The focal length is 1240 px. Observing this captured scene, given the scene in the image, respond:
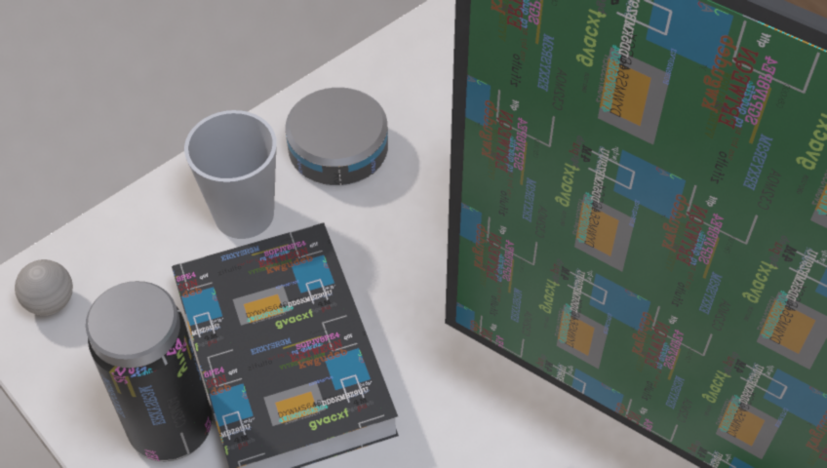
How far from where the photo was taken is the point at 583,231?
2.194ft

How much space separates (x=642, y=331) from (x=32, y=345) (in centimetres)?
48.2

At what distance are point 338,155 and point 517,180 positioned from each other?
35.1cm

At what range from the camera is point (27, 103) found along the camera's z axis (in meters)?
2.103

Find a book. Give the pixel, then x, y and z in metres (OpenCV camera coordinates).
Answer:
(284, 352), at (-0.094, 0.086, 0.899)

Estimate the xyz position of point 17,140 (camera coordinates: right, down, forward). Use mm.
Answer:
(-660, -155, 2056)

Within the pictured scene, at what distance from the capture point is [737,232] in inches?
23.42

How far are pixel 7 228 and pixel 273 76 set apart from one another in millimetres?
513

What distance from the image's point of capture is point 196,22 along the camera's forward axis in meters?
2.211

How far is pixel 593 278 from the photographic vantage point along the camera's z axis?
2.283 ft

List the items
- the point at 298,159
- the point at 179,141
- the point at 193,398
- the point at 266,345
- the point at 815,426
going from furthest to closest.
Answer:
the point at 179,141, the point at 298,159, the point at 266,345, the point at 193,398, the point at 815,426

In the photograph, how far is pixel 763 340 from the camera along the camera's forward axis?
645 millimetres

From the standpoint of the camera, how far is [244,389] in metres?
0.882

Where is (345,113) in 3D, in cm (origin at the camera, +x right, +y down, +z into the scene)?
(-5.6, -10.0, 102.6)

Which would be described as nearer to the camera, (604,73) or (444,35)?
(604,73)

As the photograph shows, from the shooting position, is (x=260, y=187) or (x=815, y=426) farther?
(x=260, y=187)

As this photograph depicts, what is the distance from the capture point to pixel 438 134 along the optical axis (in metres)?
1.058

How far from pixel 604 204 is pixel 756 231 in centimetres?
8.5

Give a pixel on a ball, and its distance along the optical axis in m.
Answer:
(43, 287), 0.924 m
